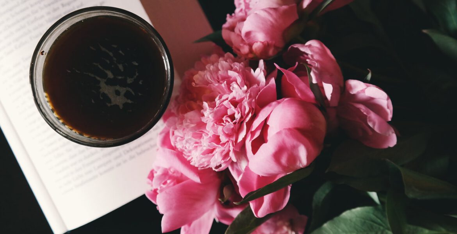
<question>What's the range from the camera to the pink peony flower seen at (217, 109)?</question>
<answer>0.248 m</answer>
